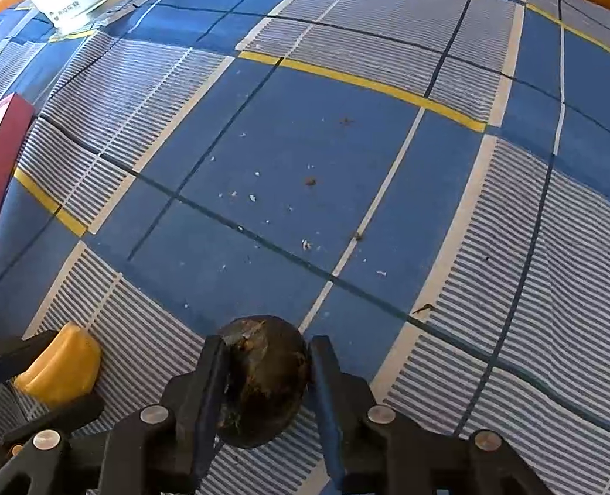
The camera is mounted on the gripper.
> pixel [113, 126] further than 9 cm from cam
Yep
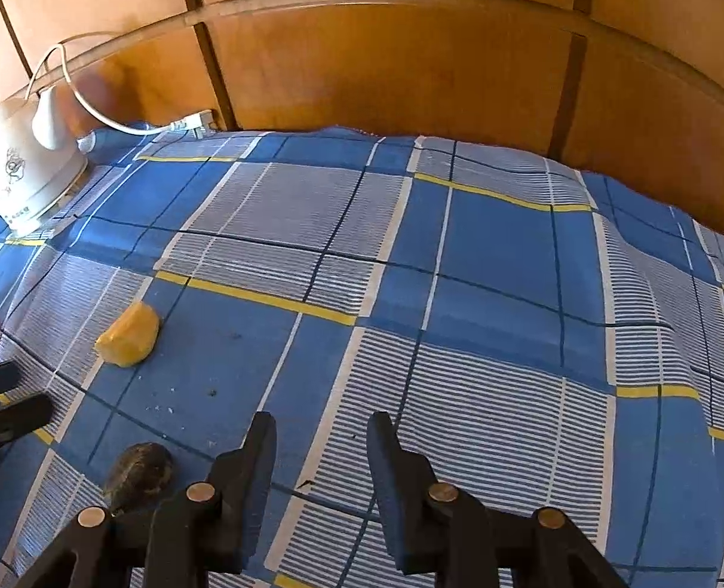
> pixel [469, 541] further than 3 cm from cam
Yep
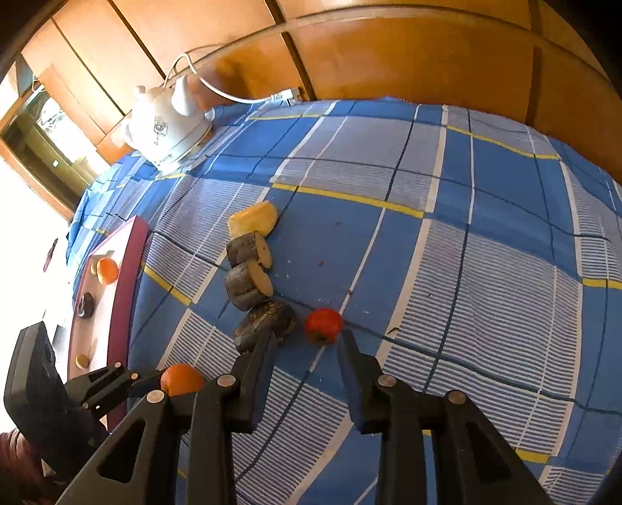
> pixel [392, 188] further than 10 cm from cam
Yep
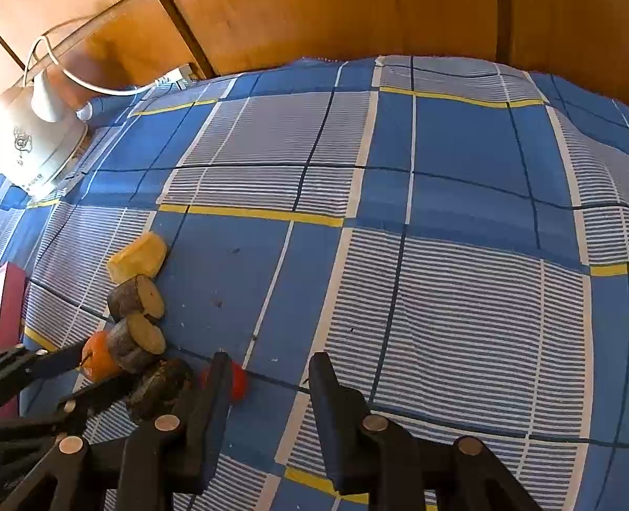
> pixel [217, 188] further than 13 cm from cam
Yep
